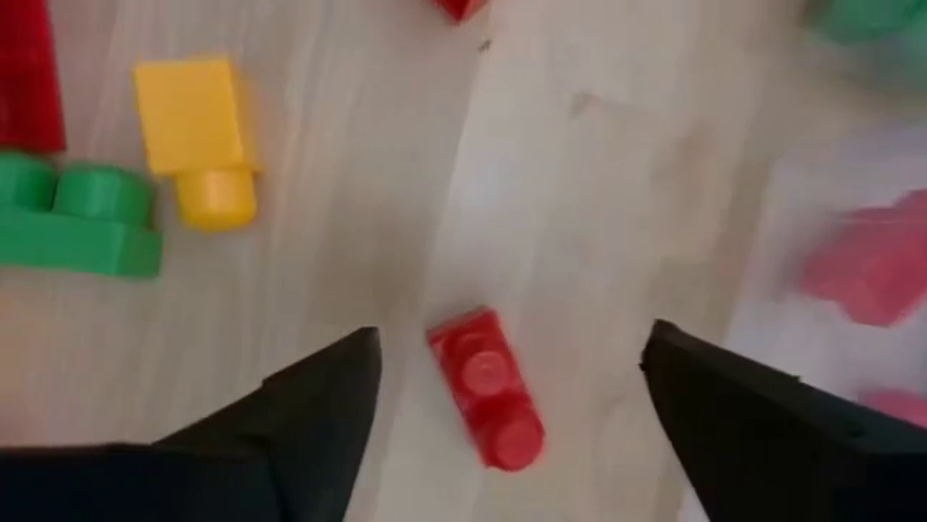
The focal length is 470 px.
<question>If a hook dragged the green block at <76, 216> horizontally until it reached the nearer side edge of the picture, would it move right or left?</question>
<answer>left</answer>
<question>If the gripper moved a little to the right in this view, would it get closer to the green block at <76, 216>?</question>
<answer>no</answer>
